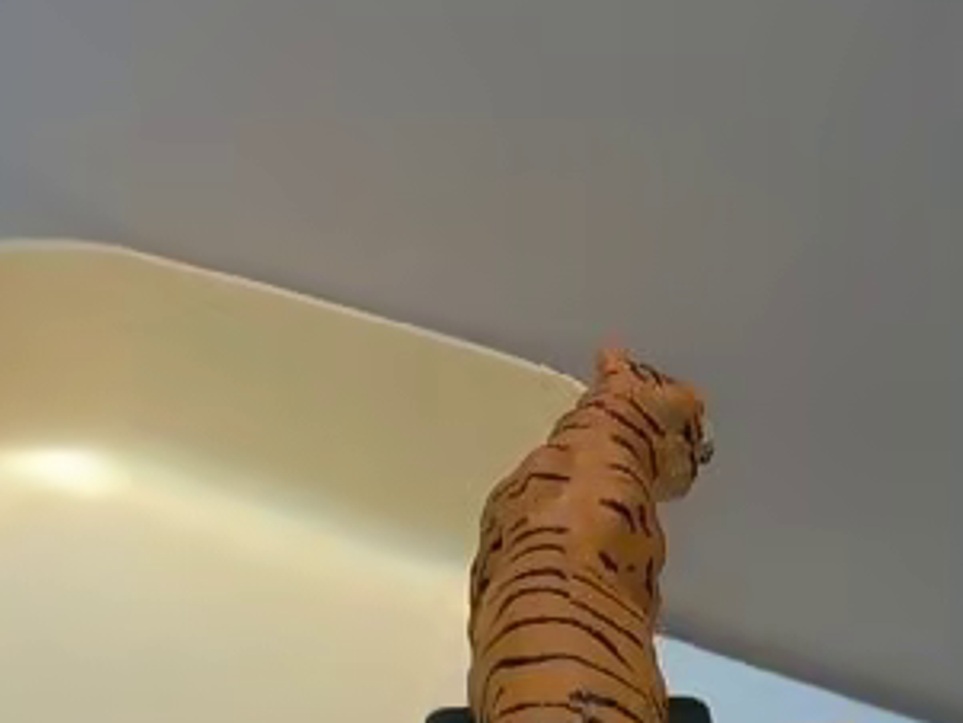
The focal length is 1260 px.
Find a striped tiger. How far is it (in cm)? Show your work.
Pixel: (574, 667)
Opposite edges: (469, 669), (664, 685)
Size in pixels = sqrt((664 - 469)**2 + (685 - 669)**2) = 196 px
Actual size ~ 2.5 cm
Depth = focal length * actual size / size in pixels = 1260 * 2.5 / 196 = 16.1 cm
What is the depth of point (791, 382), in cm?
36.5
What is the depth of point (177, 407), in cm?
42.4
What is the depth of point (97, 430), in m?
0.433
